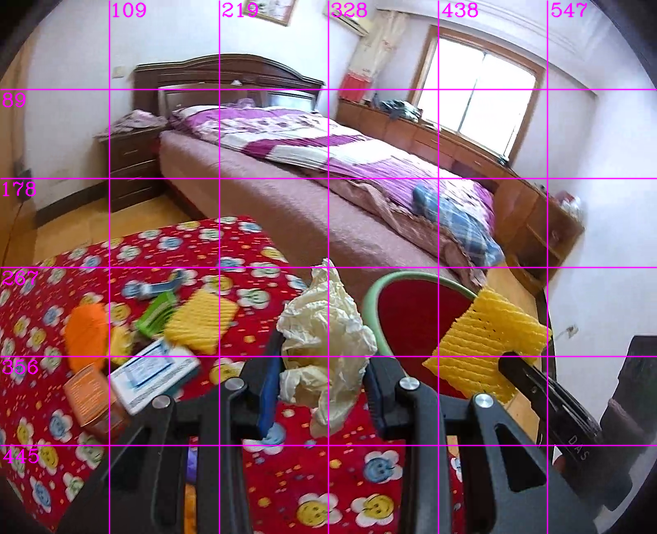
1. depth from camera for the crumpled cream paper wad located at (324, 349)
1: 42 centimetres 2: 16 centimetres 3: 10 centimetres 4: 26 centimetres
3
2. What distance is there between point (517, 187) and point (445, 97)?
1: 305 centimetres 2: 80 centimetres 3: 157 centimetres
3
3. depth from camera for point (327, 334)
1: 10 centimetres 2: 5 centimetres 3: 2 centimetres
1
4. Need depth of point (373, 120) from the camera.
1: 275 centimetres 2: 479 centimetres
1
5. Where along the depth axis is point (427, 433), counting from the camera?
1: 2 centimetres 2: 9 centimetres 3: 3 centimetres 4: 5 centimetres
4
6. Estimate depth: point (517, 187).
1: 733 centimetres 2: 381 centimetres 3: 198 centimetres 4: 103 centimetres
3
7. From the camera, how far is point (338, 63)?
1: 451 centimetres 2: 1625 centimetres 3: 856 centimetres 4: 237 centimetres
4
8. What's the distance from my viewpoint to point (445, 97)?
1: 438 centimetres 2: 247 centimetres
2
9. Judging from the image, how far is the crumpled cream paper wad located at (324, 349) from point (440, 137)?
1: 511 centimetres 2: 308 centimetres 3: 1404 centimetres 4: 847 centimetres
2
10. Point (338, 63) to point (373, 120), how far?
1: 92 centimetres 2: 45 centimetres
1
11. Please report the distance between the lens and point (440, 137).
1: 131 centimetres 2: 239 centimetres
2
